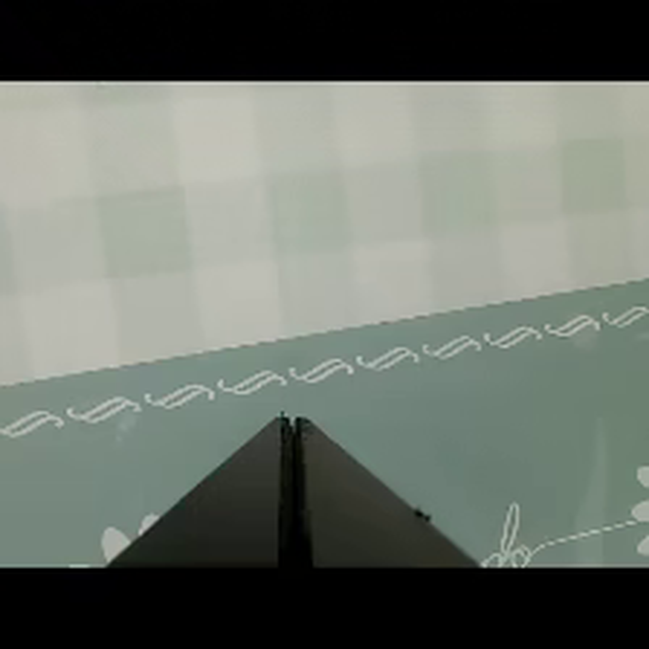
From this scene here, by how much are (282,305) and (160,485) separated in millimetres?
103

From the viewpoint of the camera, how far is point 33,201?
1.016 feet

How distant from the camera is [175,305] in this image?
32.7 centimetres

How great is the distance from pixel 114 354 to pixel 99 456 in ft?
0.155

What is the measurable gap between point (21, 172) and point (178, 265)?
0.259 feet

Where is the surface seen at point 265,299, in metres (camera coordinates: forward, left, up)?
(0.336, 0.018, 0.017)

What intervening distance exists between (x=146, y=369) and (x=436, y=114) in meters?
0.191

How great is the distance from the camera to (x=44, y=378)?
315mm

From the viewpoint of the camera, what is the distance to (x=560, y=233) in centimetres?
37.0

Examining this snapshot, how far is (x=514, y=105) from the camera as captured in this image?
0.359m

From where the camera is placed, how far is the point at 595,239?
0.375 m

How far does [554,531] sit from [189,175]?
0.269 metres

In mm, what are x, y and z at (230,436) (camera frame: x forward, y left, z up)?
(336, 35, -48)

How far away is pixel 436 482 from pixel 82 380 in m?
0.184

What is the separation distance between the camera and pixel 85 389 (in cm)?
31.9

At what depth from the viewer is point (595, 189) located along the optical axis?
0.373 m

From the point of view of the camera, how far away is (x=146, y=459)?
32.7cm

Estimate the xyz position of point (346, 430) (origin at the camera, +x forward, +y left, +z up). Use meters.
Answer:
(0.349, -0.022, -0.047)
